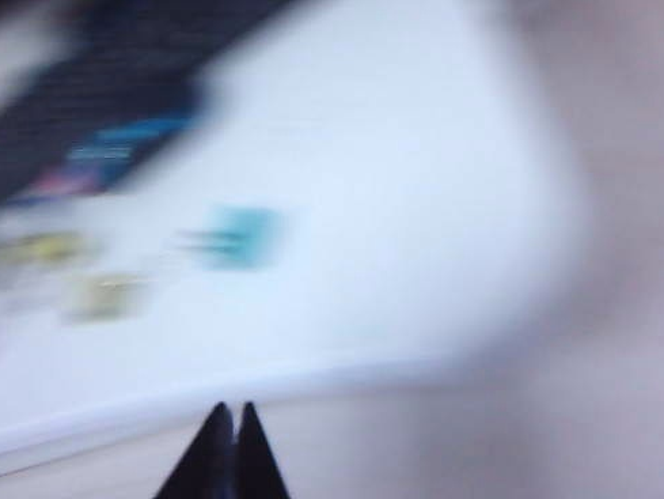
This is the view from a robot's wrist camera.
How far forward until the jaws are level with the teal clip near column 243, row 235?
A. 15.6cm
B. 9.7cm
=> A
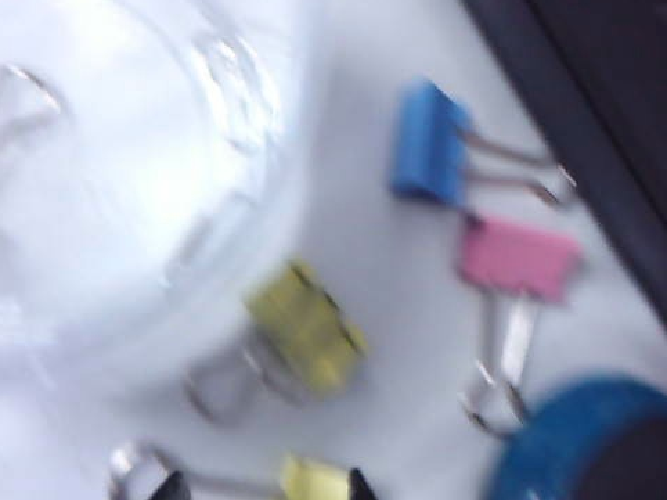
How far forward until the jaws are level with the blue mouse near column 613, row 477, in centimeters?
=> 1.8cm
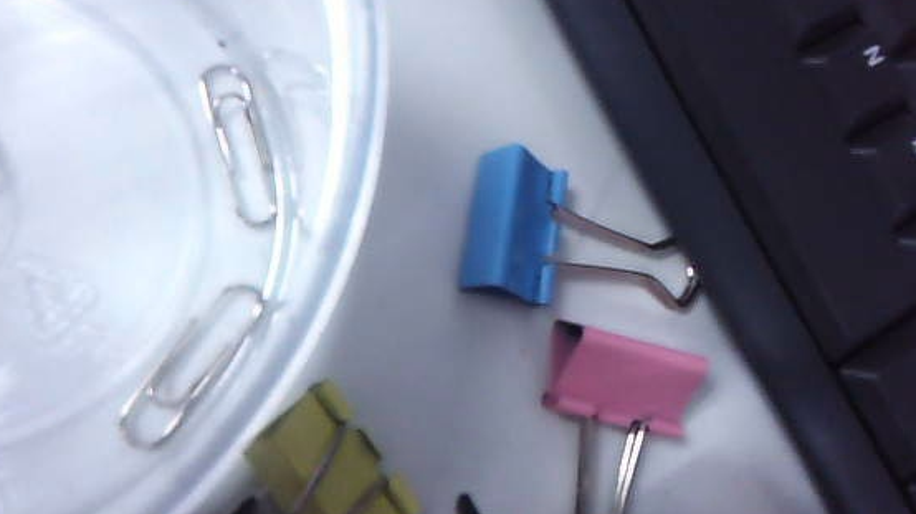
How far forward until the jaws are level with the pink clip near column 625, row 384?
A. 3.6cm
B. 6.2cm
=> A
